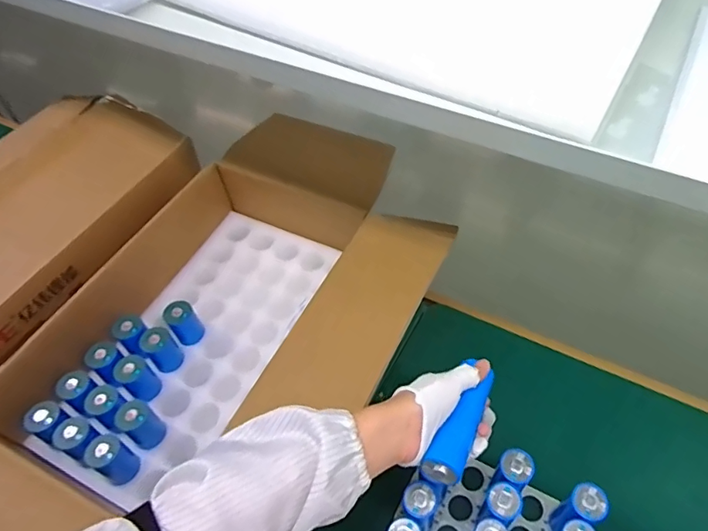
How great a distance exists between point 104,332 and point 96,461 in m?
0.209

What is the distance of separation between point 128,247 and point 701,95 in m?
0.718

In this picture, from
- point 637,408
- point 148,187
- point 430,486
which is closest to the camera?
point 430,486

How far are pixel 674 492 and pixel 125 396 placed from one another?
0.757 metres

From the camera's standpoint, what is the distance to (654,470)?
69.7cm

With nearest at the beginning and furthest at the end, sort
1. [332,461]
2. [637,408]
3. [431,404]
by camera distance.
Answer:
[332,461]
[431,404]
[637,408]

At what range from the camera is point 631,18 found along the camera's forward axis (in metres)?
0.449

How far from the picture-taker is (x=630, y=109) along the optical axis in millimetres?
371

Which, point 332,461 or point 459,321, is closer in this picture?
point 332,461

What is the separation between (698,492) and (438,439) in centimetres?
46.8

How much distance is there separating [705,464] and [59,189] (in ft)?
3.497

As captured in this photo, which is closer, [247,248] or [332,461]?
[332,461]

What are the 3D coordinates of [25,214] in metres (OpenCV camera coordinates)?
(-0.509, -0.079, 0.830)

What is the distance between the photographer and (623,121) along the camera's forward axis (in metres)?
0.366

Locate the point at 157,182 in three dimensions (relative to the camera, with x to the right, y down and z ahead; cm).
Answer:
(-31.3, -13.3, 84.3)

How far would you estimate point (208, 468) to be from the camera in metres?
0.410

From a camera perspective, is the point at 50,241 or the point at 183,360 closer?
the point at 183,360

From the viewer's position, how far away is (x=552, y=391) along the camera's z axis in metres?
0.766

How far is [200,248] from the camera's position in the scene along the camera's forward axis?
2.889ft

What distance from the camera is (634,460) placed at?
0.709 meters

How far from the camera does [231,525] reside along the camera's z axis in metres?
0.396

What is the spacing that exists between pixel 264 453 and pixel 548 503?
45.1 cm

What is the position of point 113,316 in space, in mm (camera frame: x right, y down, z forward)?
(-349, 75, 769)
